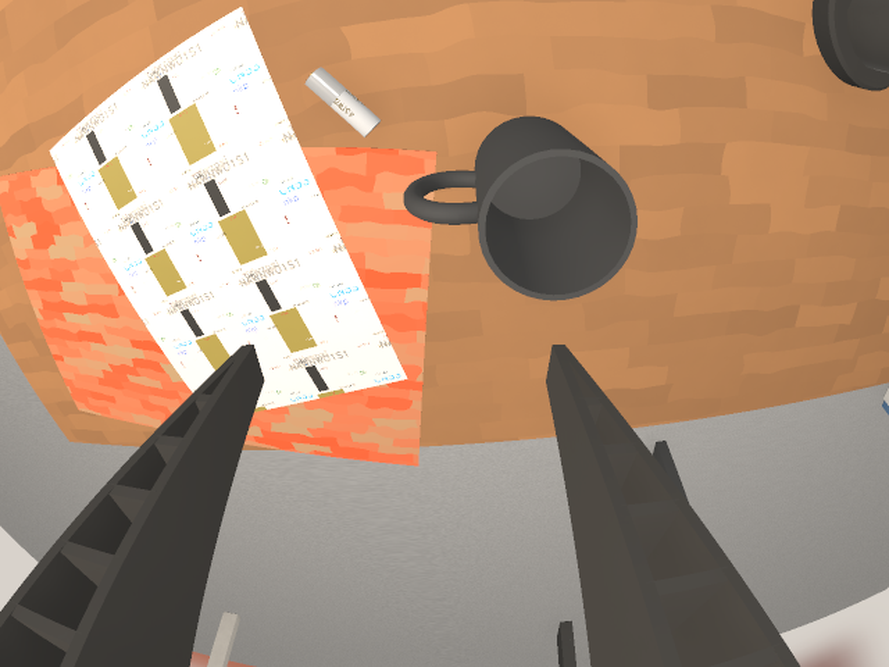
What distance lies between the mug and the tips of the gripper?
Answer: 0.208 m.
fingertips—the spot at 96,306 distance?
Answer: 0.394 m.
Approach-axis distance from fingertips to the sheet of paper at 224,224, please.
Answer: 0.207 m.
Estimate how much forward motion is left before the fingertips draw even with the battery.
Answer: 0.191 m.
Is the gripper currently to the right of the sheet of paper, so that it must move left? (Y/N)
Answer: Y.
